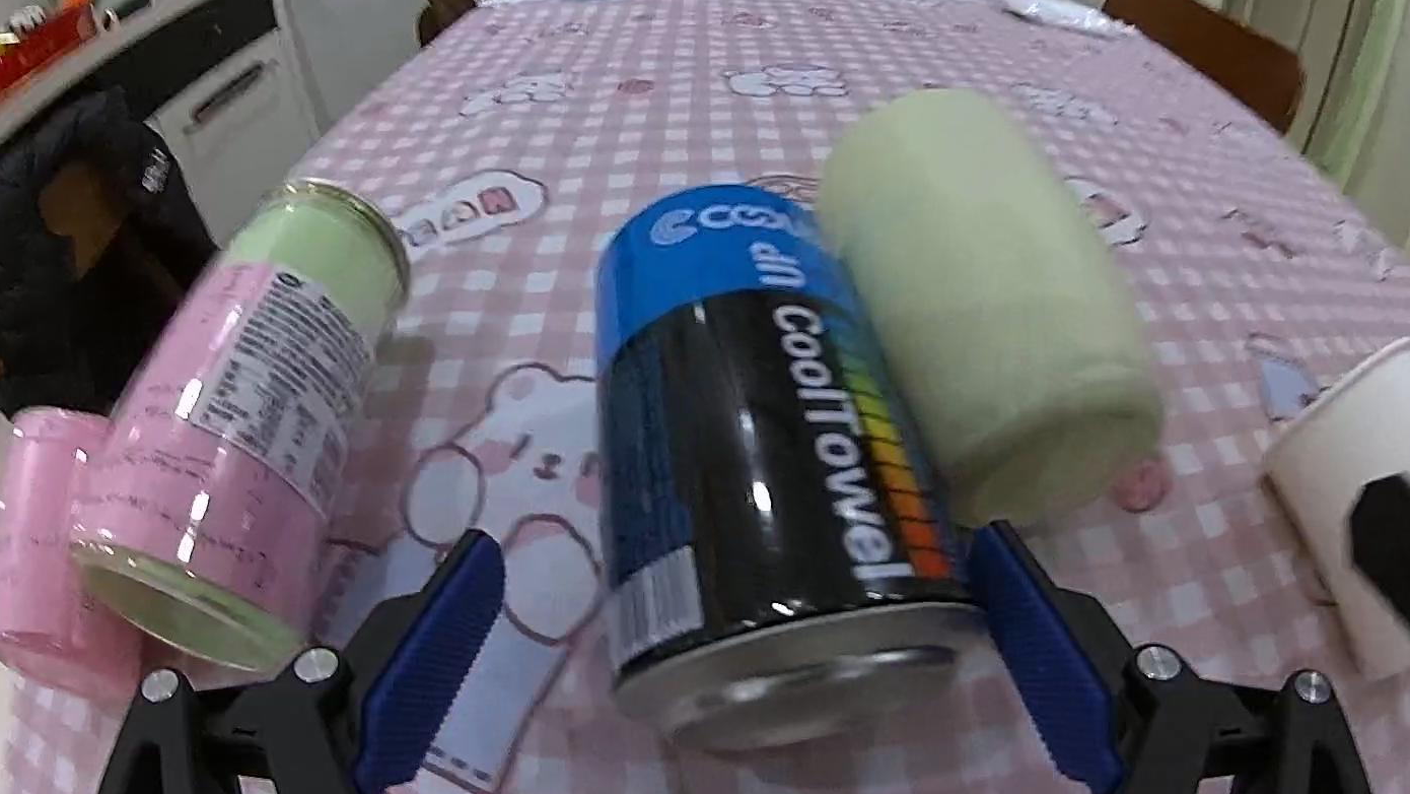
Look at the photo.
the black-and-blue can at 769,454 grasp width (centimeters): 5.5
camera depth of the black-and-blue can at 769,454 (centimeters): 9.2
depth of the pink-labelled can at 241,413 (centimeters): 10.4
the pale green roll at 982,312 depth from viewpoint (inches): 4.8
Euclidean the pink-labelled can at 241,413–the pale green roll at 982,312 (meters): 0.160
